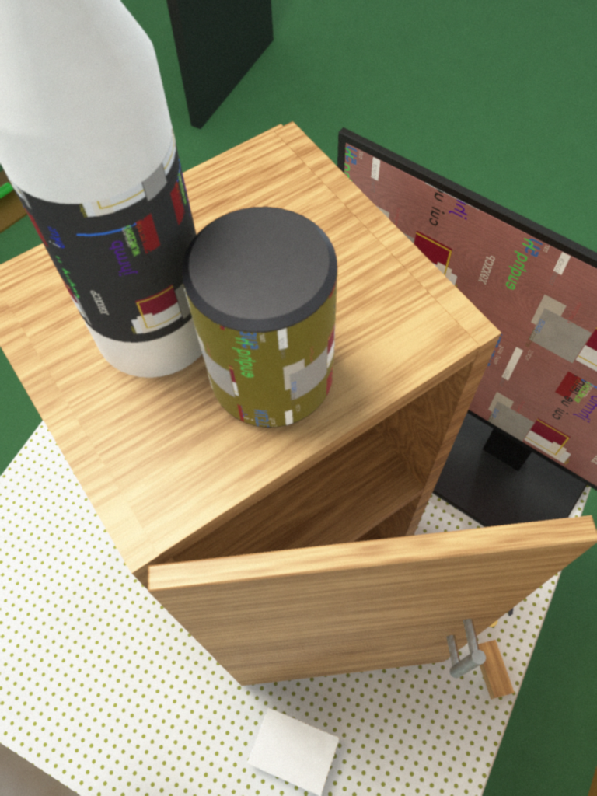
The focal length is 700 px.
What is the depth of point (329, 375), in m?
0.40
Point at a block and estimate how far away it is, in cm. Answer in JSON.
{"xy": [494, 671], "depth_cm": 81.3}
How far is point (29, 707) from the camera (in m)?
0.83
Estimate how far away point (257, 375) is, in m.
0.35
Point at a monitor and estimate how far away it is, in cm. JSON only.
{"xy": [529, 352], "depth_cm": 71.5}
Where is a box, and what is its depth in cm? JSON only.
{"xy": [294, 751], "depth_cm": 76.3}
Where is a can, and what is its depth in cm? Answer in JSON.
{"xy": [264, 312], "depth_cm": 31.5}
